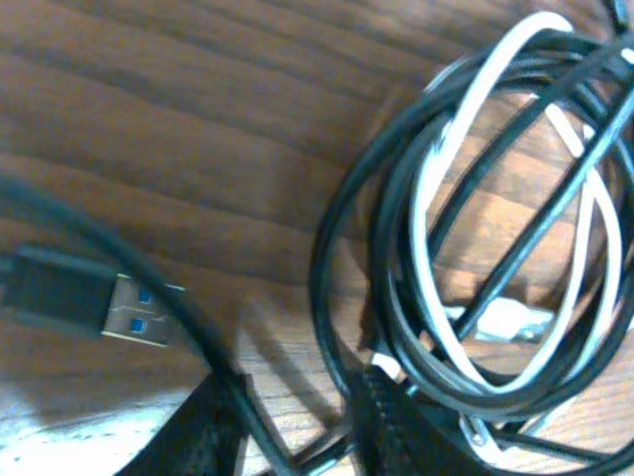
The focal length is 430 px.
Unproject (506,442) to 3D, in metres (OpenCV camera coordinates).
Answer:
(0.064, 0.069, 0.147)

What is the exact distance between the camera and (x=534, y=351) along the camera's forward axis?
160mm

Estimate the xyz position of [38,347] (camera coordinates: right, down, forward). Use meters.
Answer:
(-0.057, 0.022, 0.084)

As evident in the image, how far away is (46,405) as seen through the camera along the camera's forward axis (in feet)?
0.282

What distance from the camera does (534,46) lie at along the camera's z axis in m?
0.121

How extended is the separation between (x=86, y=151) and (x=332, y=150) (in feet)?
0.184

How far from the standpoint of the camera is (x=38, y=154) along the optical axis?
79mm

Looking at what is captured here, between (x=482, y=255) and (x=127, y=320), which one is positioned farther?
(x=482, y=255)

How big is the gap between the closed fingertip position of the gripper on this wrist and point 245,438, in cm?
2.3

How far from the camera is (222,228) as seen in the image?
9.8cm

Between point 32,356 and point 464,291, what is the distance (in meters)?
0.118

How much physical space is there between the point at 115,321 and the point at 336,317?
0.056 m

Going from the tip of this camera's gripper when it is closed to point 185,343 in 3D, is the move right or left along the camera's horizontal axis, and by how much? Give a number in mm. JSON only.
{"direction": "left", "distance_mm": 24}

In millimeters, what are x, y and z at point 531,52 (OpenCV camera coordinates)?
(60, -52, 123)

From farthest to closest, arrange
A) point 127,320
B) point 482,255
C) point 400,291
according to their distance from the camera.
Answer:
1. point 482,255
2. point 400,291
3. point 127,320

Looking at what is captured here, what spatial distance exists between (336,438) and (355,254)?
0.054 metres

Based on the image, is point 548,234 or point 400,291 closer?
point 400,291

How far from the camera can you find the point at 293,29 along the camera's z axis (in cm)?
9.9

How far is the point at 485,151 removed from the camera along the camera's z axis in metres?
0.128

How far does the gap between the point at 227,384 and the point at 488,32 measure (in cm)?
12.0

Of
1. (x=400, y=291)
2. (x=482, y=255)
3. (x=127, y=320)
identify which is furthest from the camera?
(x=482, y=255)

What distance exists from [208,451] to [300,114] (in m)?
0.074

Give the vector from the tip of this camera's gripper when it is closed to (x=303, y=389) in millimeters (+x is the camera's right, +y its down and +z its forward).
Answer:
(3, 7, 20)

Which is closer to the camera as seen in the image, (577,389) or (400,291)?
(400,291)

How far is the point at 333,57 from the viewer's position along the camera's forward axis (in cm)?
10.5

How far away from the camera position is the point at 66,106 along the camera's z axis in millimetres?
80

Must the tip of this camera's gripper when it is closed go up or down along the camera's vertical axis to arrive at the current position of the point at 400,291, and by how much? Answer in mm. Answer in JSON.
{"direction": "up", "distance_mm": 20}
